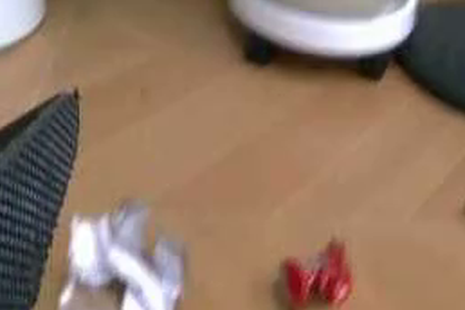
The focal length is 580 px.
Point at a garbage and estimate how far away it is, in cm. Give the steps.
Position in the image: (123, 285)
Endpoints: (69, 273), (181, 291)
Size in pixels = sqrt((181 - 69)^2 + (291 - 273)^2) = 113 px
True size: about 12.8 cm
Distance from the camera = focal length * true size / size in pixels = 580 * 12.8 / 113 = 65.7 cm
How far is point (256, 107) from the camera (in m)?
1.046
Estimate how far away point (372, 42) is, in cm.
109.0
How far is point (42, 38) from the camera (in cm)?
116.2
